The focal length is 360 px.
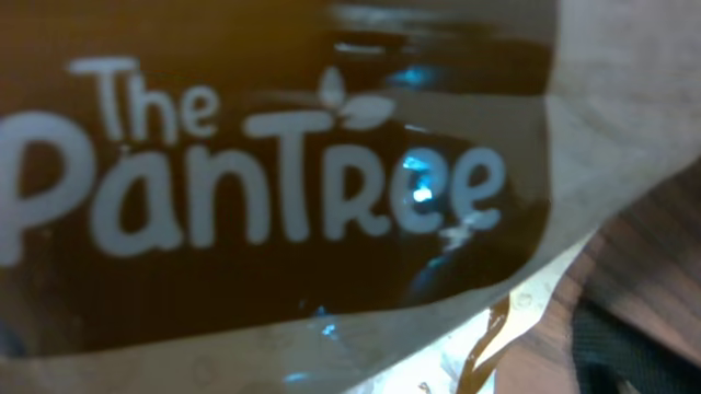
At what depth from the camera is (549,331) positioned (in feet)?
0.34

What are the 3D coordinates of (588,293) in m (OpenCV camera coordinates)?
(0.063, 0.026, 0.094)

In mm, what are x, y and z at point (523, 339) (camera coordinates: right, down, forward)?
(50, 42, 105)

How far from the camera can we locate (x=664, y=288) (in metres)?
0.09

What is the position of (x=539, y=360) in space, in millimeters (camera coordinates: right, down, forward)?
(58, 51, 110)

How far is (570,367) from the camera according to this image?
0.11m

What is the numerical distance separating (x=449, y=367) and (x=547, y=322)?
3.1 centimetres

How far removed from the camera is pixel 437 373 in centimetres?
10.2

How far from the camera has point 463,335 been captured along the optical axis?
97 millimetres

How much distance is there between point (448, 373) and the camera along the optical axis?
103 mm

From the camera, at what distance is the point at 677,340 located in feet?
0.33

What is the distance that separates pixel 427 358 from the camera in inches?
3.94

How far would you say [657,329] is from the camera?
100 millimetres
